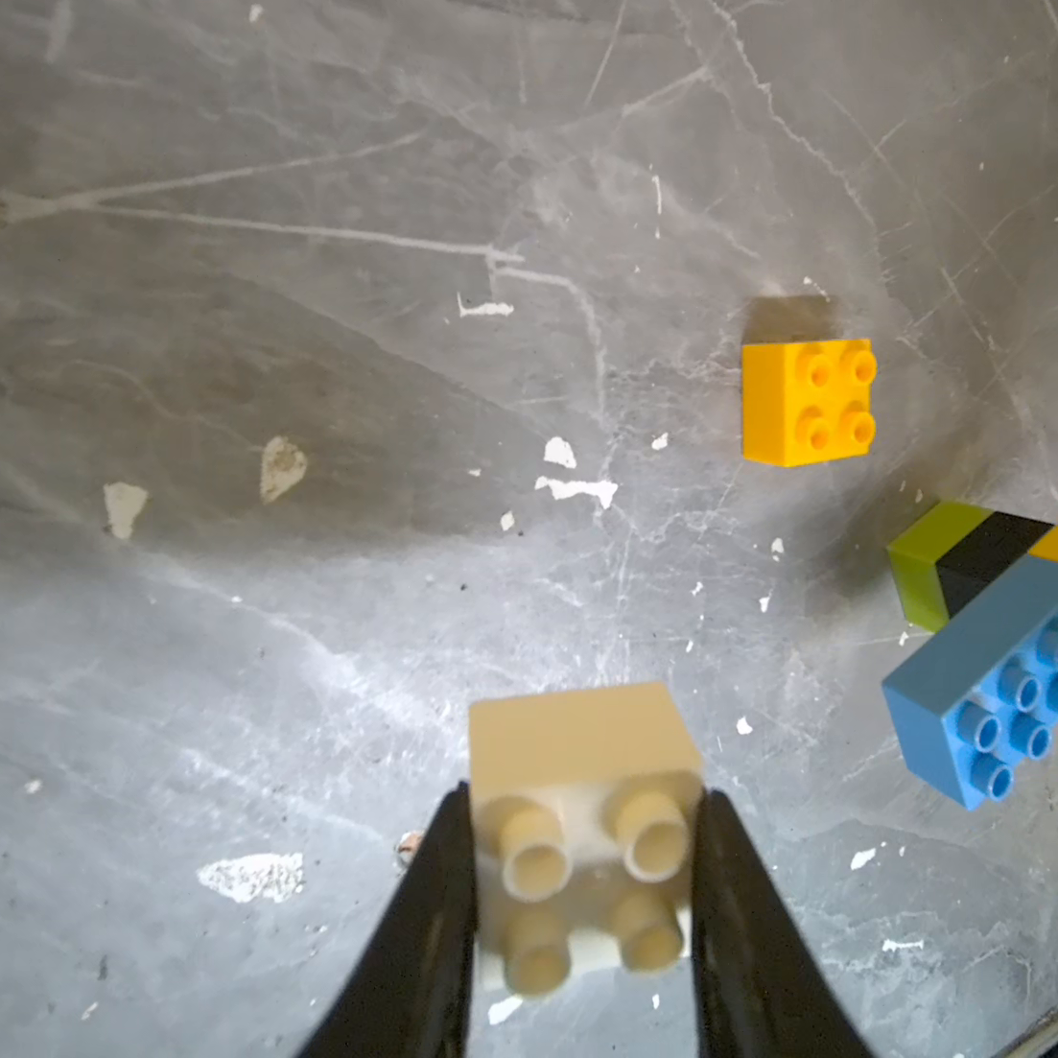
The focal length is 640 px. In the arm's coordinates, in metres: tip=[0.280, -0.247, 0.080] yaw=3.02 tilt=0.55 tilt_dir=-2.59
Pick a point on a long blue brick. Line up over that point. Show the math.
Long blue brick: at (985, 688)
Where the gripper would land: (572, 832)
Offset right in the picture: about 0.128 m
Offset up in the picture: about -0.013 m (measured parallel to the ground, though from here the point appears above the landing spot)
Picture right, in the arm's axes = (cos(yaw), sin(yaw)) = (cos(3.02), sin(3.02)) = (-0.993, 0.121)
Picture up, in the arm's axes = (-sin(yaw), cos(yaw)) = (-0.121, -0.993)
Move = offset right * picture right + offset up * picture up = 0.128 * (-0.993, 0.121) + (-0.013) * (-0.121, -0.993) = (-0.126, 0.028) m
Target = tip + move = (0.280, -0.247) + (-0.126, 0.028) = (0.154, -0.219) m
Distance to move = sqrt((-0.126)^2 + 0.028^2) = 0.129 m
Already lined up (within 0.02 m)? 0.129 >= 0.02, so no
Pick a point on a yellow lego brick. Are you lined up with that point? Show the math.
Yellow lego brick: at (807, 420)
Where the gripper would land: (572, 832)
Offset right in the picture: about 0.094 m
Offset up in the picture: about 0.052 m
Picture right, in the arm's axes = (cos(yaw), sin(yaw)) = (cos(3.02), sin(3.02)) = (-0.993, 0.121)
Picture up, in the arm's axes = (-sin(yaw), cos(yaw)) = (-0.121, -0.993)
Move = offset right * picture right + offset up * picture up = 0.094 * (-0.993, 0.121) + 0.052 * (-0.121, -0.993) = (-0.100, -0.040) m
Target = tip + move = (0.280, -0.247) + (-0.100, -0.040) = (0.180, -0.287) m
Distance to move = sqrt((-0.100)^2 + (-0.040)^2) = 0.108 m
Lined up (within 0.02 m)? 0.108 >= 0.02, so no
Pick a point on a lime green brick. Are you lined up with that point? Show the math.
Lime green brick: at (915, 552)
Where the gripper would land: (572, 832)
Offset right in the picture: about 0.158 m
Offset up in the picture: about 0.008 m
Picture right, in the arm's axes = (cos(yaw), sin(yaw)) = (cos(3.02), sin(3.02)) = (-0.993, 0.121)
Picture up, in the arm's axes = (-sin(yaw), cos(yaw)) = (-0.121, -0.993)
Move = offset right * picture right + offset up * picture up = 0.158 * (-0.993, 0.121) + 0.008 * (-0.121, -0.993) = (-0.158, 0.011) m
Target = tip + move = (0.280, -0.247) + (-0.158, 0.011) = (0.122, -0.236) m
Distance to move = sqrt((-0.158)^2 + 0.011^2) = 0.158 m
Lined up (within 0.02 m)? 0.158 >= 0.02, so no
